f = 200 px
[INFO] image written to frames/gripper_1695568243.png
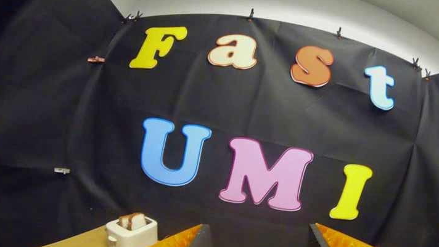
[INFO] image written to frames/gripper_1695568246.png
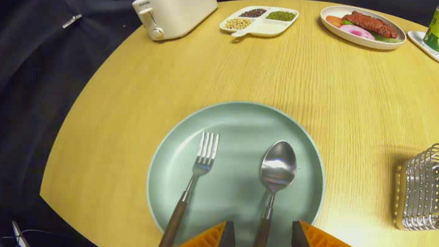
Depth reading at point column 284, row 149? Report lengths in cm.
22.0 centimetres

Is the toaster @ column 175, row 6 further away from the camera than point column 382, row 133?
yes

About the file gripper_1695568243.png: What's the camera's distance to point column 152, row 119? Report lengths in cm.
91.2 centimetres

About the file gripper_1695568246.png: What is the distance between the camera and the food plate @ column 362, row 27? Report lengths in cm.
31.0 centimetres

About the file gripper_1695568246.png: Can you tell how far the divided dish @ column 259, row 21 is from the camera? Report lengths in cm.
40.3 centimetres

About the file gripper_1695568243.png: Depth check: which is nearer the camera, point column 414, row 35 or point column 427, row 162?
point column 427, row 162

